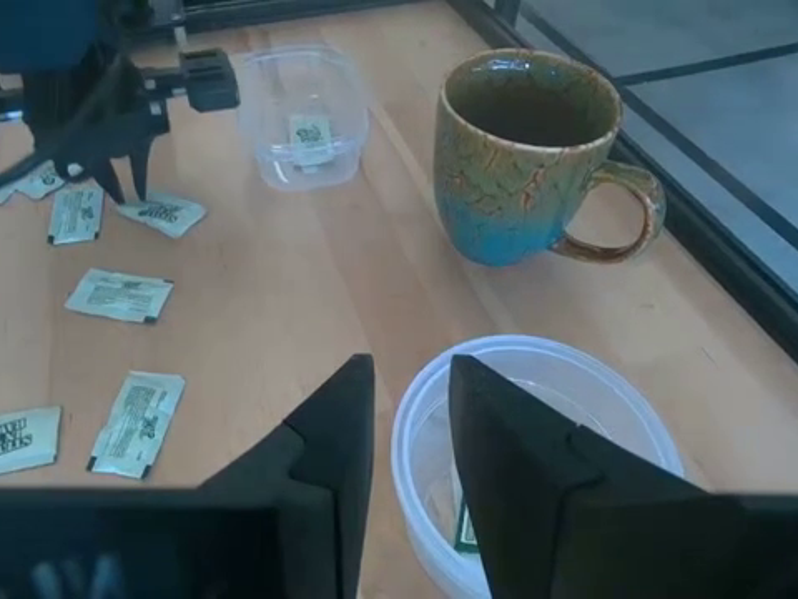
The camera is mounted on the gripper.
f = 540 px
How much approach distance remains between the fingertips and the mug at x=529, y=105?
A: 27 centimeters
B: 57 centimeters
Answer:
A
In the wrist cam view, is the mug up or down from where the gripper points, and by how much?
A: down 5 centimeters
B: up 5 centimeters
Answer:
B
For the next grasp on the mug, shift left or shift right?
A: right
B: left
Answer:
A
